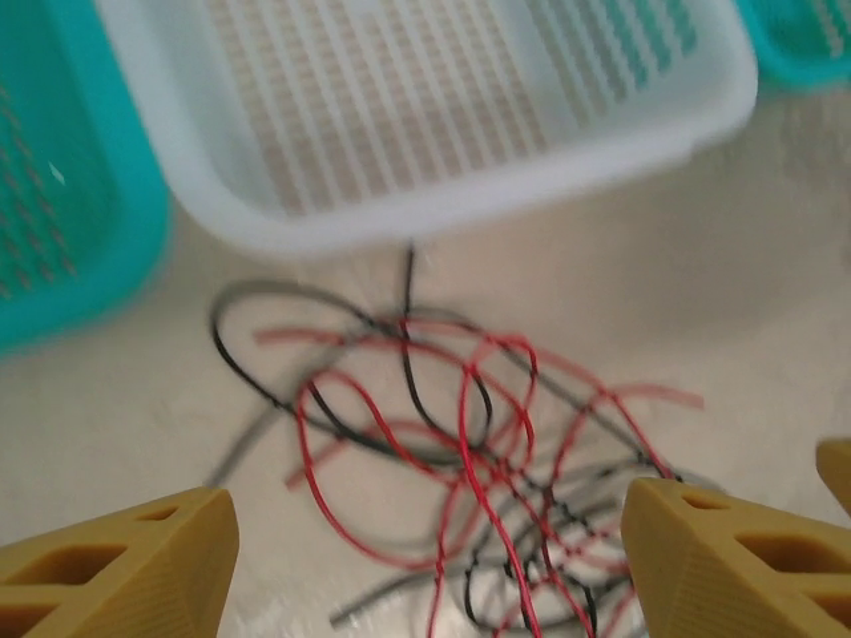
Distance, please: fingertips to the white basket located at (314, 125). Measure in centimeters. Number only.
23

The teal basket located at (57, 251) sits on which side of the fingers, left or right?
left

Compute the depth of the teal basket located at (57, 251) in camera coordinates. Measure in centimeters. Number only.
23

